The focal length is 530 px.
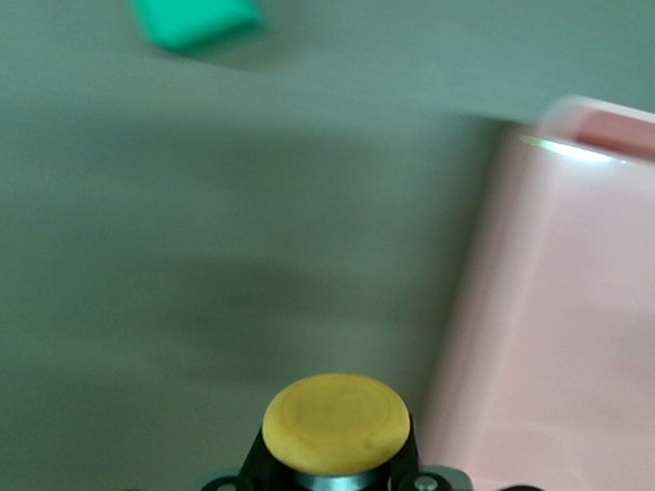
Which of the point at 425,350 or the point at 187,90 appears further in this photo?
the point at 425,350

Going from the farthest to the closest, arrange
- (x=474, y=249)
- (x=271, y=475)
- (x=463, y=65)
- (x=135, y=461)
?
1. (x=135, y=461)
2. (x=474, y=249)
3. (x=463, y=65)
4. (x=271, y=475)

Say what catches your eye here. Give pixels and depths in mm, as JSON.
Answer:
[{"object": "button", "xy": [337, 427], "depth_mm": 130}]

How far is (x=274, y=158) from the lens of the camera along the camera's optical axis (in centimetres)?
32.9

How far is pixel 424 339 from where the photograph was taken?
0.346 meters

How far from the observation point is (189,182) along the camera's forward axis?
0.337 m

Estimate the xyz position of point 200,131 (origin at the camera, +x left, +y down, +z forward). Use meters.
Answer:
(0.076, -0.070, 0.329)

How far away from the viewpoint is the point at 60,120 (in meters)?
0.336

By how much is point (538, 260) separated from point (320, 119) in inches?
6.41

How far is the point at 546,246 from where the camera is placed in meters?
0.323

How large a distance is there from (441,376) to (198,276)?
0.175 meters

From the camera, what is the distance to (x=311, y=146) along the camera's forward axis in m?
0.325

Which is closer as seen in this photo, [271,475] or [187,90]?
[271,475]

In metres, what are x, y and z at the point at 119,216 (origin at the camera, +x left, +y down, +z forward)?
(0.131, -0.018, 0.346)

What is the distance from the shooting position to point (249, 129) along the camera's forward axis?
0.327 metres

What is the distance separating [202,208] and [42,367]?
16.1 centimetres

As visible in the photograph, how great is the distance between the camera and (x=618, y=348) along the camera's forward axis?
33.4 centimetres

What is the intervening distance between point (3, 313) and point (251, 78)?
0.751ft
